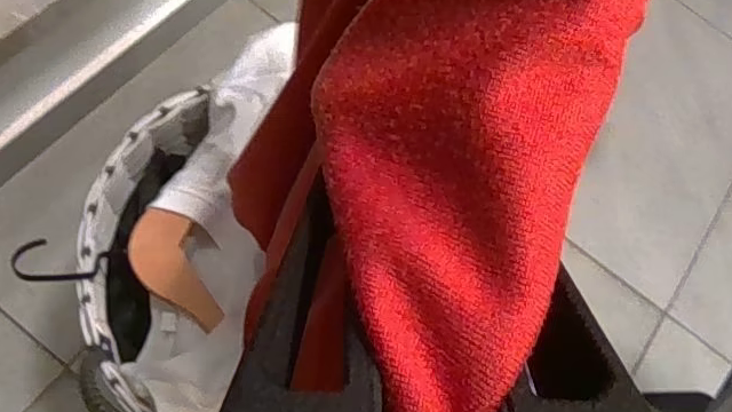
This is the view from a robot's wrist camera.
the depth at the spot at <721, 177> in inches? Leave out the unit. 51.9
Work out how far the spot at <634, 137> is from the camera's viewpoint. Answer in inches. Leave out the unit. 51.4
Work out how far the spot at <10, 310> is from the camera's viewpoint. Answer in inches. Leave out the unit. 36.4
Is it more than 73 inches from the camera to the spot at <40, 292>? Nope.
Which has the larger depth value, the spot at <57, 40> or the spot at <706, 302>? spot at <706, 302>
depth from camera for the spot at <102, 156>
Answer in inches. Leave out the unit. 41.5
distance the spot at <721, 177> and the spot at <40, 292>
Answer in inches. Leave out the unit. 44.0
